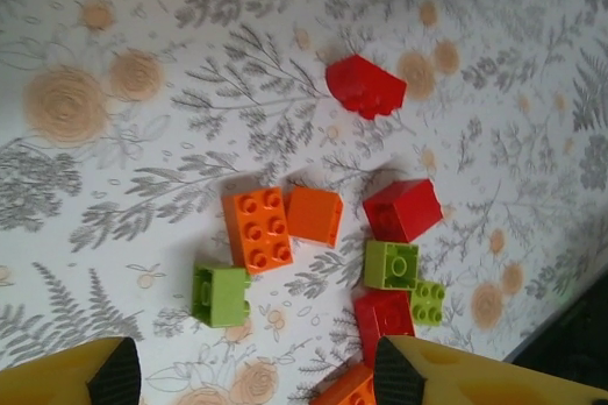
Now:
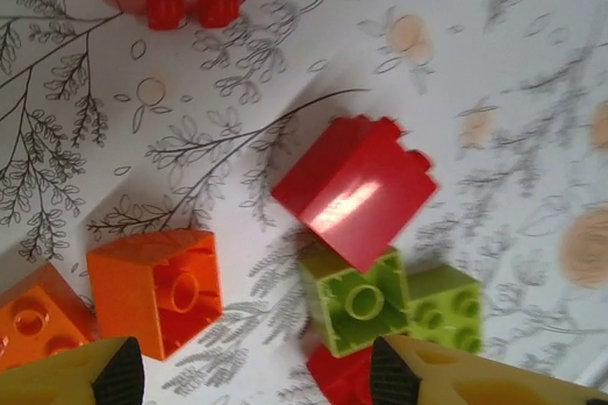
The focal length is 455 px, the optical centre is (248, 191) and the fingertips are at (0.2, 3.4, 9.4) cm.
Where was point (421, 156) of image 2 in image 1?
[437, 202]
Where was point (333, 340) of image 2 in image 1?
[384, 279]
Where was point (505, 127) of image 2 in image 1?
[457, 220]
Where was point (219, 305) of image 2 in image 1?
[334, 242]
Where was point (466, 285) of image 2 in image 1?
[437, 284]
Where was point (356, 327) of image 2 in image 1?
[393, 278]
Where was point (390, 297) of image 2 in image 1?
[409, 269]
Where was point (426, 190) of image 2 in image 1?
[438, 216]
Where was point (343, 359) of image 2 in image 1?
[385, 291]
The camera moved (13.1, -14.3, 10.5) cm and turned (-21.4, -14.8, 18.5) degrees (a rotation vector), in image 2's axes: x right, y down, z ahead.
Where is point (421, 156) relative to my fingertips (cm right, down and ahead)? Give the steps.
Same point in image 1: (437, 202)
Lens distortion: small
With the camera's turn undone = (437, 202) rotated by (21.4, 14.8, -18.5) degrees = (583, -90)
Disparity in y = -90 − 156 = -246 px
Pixels from centre = -90 − 191 = -281 px
Depth = (focal length × move down − pixels from centre × move ahead) / disparity = (455 × (-14.3) − (-281) × 10.5) / (-246) = (-6506.5 − (-2950.5)) / (-246) = -3556 / (-246) = 14.5 cm
Right of the camera = (x − centre x) × depth / focal length = (421 − 248) × 14.5 / 455 = 5.5 cm
Down from the camera = (y − centre y) × depth / focal length = (156 − 191) × 14.5 / 455 = -1.1 cm
Offset = (right, down, depth) − fingertips = (5.5, -1.1, 14.5) − (0.2, 3.4, 9.4) = (5.3, -4.5, 5.1) cm
If I closed now, would that point be between the fingertips? no
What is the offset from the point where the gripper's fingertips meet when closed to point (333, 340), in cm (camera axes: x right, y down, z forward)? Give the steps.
Same point in image 1: (384, 279)
Lens distortion: small
With the camera's turn undone = (384, 279) rotated by (21.4, 14.8, -18.5) degrees = (525, 33)
Disparity in y = 33 − 340 = -307 px
Pixels from centre = 33 − 191 = -158 px
Depth = (focal length × move down − pixels from centre × move ahead) / disparity = (455 × (-14.3) − (-158) × 10.5) / (-307) = (-6506.5 − (-1659)) / (-307) = -4847.5 / (-307) = 15.8 cm
Right of the camera = (x − centre x) × depth / focal length = (333 − 248) × 15.8 / 455 = 3.0 cm
Down from the camera = (y − centre y) × depth / focal length = (340 − 191) × 15.8 / 455 = 5.2 cm
Offset = (right, down, depth) − fingertips = (3.0, 5.2, 15.8) − (0.2, 3.4, 9.4) = (2.8, 1.8, 6.4) cm
If I closed now, would that point be between the fingertips? no
